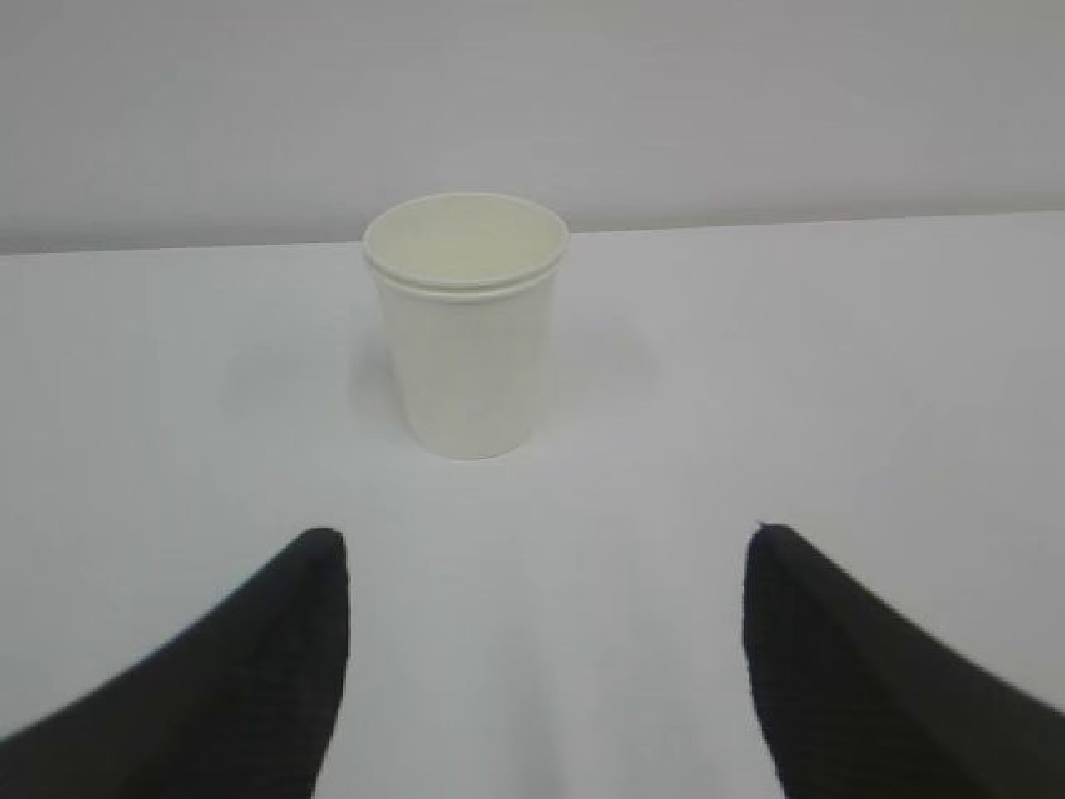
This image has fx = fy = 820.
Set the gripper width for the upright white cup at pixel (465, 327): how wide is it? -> Roughly 2.3 in
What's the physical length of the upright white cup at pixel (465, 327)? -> Roughly 4.0 in
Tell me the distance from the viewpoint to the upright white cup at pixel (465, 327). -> Roughly 10.9 in
